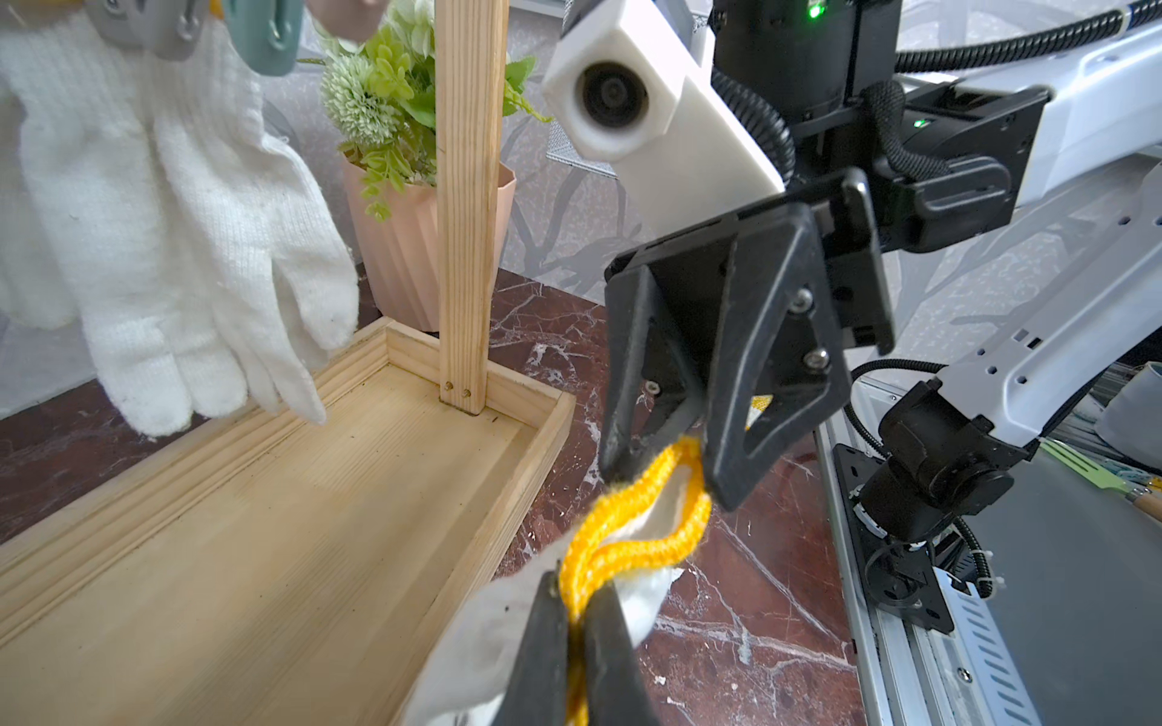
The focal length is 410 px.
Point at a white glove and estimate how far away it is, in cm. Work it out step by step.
Location: (244, 185)
Endpoints: (196, 254), (321, 195)
Size in the image = sqrt((321 - 196)^2 + (254 - 195)^2) = 138 px
Actual size: about 6.0 cm
Distance = focal length * actual size / size in the image = 410 * 6.0 / 138 = 17.8 cm
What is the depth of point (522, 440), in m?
0.421
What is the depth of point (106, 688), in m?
0.222
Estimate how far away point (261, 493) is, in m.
0.323
